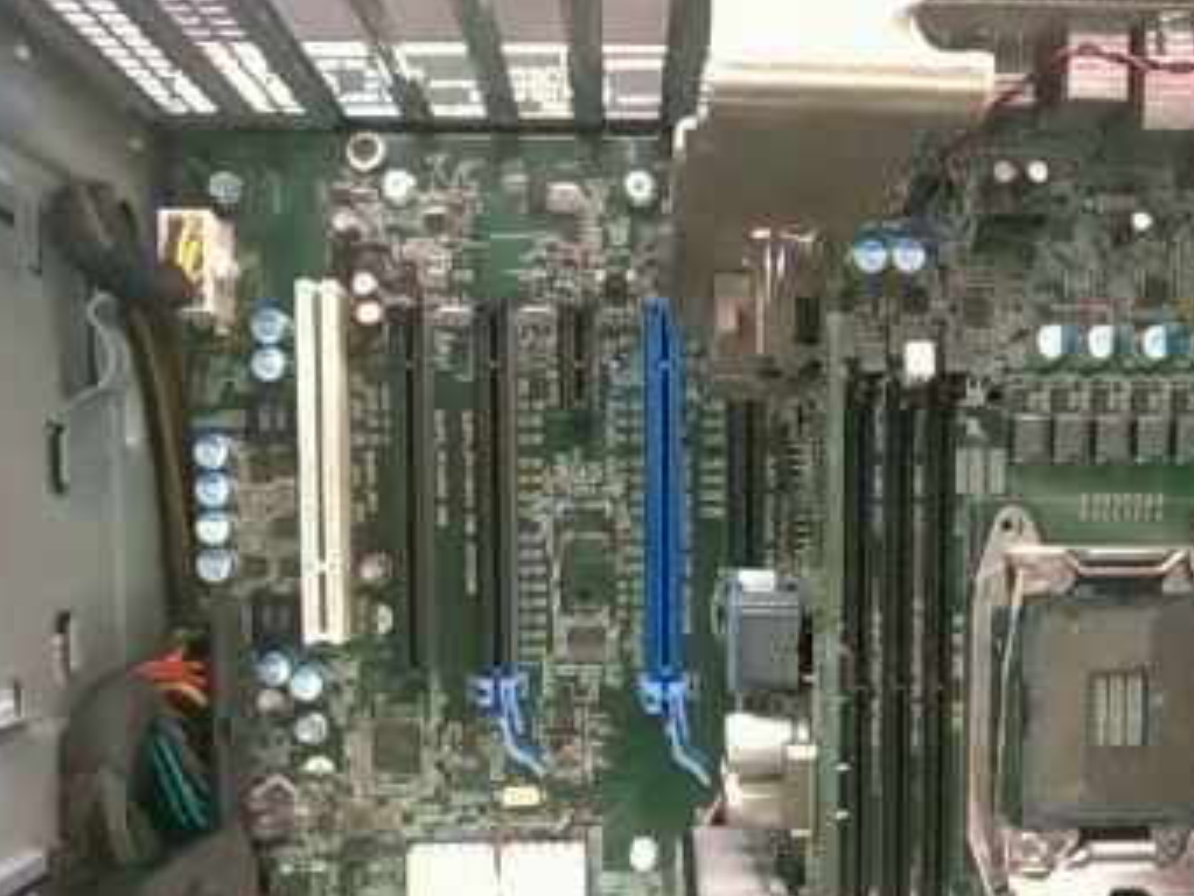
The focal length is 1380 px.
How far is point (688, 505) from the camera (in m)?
0.343
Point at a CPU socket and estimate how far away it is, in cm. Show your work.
Pixel: (1118, 694)
Opposite edges: (1122, 544), (1122, 890)
Span in the image = 890 - 544 = 346 px
Physical span ≈ 8.7 cm
Distance from the camera = focal length * physical span / span in the image = 1380 * 8.7 / 346 = 34.7 cm
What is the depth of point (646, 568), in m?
0.343
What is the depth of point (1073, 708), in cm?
35.1
